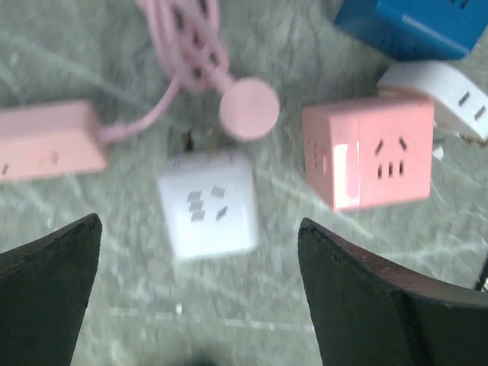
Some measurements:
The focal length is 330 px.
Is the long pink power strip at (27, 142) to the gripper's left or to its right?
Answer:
The answer is left.
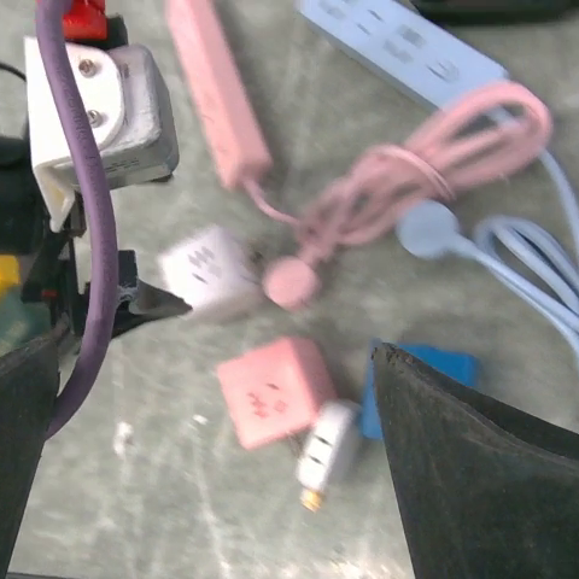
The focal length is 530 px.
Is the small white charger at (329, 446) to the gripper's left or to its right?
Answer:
The answer is right.
